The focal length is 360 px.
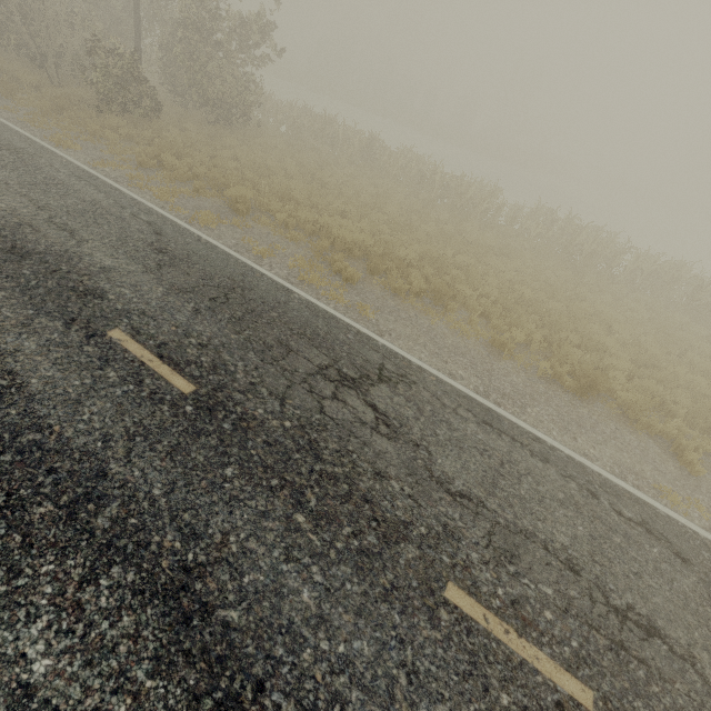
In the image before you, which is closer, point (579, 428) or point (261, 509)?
point (261, 509)

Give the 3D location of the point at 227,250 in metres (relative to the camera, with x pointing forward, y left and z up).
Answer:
(8.63, 3.12, 2.55)

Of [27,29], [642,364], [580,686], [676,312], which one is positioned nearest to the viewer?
[580,686]

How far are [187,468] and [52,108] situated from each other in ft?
55.5

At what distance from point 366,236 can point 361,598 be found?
30.1 feet

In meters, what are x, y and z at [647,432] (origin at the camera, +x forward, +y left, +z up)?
(7.78, -6.38, -1.69)

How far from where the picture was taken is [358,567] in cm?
388

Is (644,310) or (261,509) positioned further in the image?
(644,310)

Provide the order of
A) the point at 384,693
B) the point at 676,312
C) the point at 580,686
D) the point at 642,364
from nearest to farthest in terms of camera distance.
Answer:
the point at 384,693 → the point at 580,686 → the point at 642,364 → the point at 676,312

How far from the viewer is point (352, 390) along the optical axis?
5.98 meters

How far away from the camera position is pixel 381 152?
20.5 m

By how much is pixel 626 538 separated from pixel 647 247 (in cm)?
3085

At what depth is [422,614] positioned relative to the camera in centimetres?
370

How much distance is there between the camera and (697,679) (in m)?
3.94

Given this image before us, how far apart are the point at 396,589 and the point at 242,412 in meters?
2.90

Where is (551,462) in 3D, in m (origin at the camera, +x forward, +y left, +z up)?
(6.01, -3.32, -1.81)

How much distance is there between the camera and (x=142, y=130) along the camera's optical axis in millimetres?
14133

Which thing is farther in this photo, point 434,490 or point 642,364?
point 642,364
